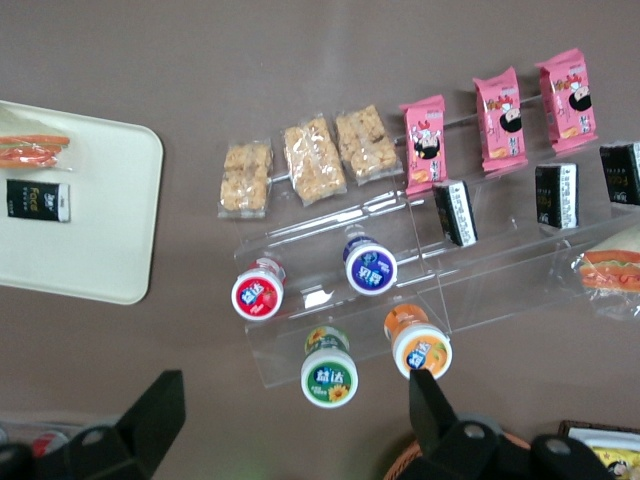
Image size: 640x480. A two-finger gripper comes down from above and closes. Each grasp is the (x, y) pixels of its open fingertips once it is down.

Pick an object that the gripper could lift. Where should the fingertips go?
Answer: [[452, 175], [454, 247]]

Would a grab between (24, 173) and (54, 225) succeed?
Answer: No

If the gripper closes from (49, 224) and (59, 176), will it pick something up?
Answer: Yes

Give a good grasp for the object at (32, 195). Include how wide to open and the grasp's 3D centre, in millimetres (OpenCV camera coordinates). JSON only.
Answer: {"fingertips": [[41, 224], [53, 176]], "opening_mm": 74, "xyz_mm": [-406, -59, 558]}

